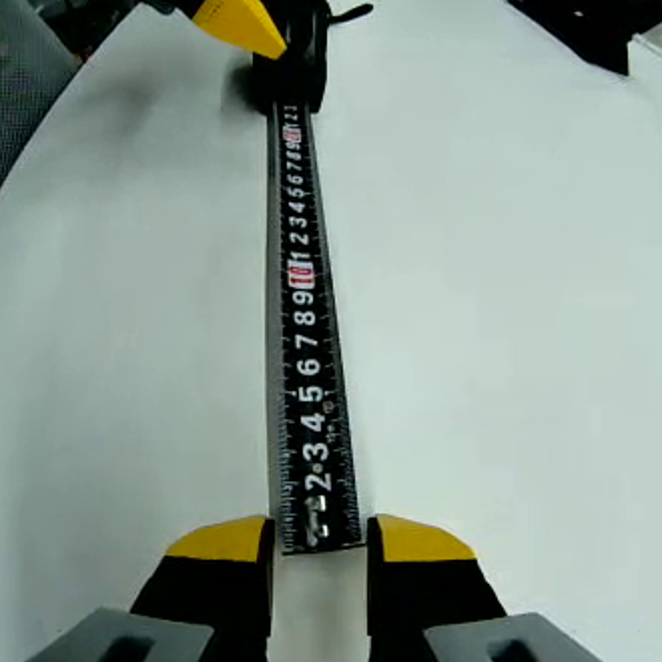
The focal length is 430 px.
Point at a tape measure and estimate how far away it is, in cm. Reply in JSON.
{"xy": [319, 518], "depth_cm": 11.1}
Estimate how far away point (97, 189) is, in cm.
20.9
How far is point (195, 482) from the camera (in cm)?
13.4
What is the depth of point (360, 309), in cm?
17.2
